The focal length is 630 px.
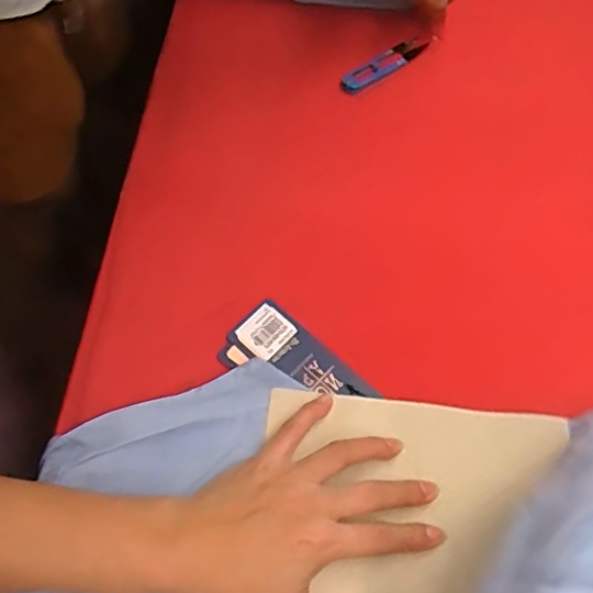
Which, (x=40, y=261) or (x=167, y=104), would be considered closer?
(x=167, y=104)

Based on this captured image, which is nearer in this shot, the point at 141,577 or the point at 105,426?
the point at 141,577

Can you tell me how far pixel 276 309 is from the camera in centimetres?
46.3

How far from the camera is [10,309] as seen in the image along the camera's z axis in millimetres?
1301

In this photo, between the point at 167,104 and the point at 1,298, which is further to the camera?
the point at 1,298

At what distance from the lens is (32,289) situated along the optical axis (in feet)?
4.249

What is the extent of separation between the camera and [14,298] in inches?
51.02

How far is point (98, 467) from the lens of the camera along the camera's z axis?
38.9cm

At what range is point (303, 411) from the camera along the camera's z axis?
0.414 metres

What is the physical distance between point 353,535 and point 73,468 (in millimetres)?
176

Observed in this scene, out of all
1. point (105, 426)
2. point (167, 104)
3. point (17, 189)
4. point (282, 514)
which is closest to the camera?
point (282, 514)

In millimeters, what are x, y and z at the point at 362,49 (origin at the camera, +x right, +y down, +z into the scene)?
(62, -232, 590)

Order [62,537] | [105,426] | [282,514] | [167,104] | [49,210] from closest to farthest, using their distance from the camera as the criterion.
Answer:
[62,537]
[282,514]
[105,426]
[167,104]
[49,210]

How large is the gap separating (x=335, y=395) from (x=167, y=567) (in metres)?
0.153

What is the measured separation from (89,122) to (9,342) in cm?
52.8

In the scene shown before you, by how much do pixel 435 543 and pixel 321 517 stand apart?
3.12 inches

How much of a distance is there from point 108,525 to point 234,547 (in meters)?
0.070

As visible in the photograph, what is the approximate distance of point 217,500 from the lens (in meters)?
0.366

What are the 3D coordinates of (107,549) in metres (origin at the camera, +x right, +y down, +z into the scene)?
(-0.100, 0.134, 0.332)

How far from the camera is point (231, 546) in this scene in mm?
350

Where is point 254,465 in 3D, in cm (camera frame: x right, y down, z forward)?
(-2.6, 10.4, 38.6)

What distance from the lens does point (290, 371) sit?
1.452 feet

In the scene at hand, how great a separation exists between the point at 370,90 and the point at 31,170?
403 millimetres
